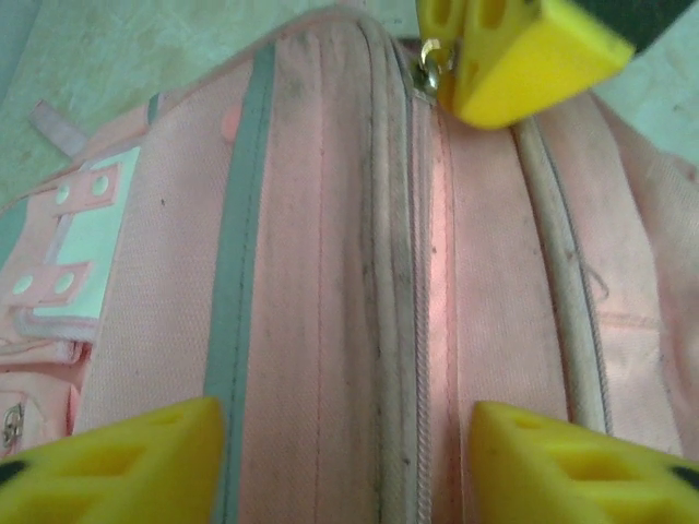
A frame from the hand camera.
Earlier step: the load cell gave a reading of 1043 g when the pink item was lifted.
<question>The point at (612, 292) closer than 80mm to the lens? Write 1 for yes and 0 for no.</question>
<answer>0</answer>
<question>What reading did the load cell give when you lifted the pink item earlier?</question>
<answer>The load cell read 1043 g.</answer>
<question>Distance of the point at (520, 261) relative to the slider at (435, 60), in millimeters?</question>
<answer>61mm.</answer>
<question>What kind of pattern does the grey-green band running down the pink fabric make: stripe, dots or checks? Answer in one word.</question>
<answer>Stripe</answer>
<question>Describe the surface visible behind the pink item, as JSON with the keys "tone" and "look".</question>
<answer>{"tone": "pale", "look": "mottled"}</answer>
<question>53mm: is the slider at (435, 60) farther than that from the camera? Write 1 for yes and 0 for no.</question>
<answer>1</answer>
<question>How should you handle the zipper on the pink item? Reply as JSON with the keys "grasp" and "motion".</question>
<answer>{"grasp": "grip the metal pull firmly", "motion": "pull smoothly along the zipper track without snagging the fabric"}</answer>
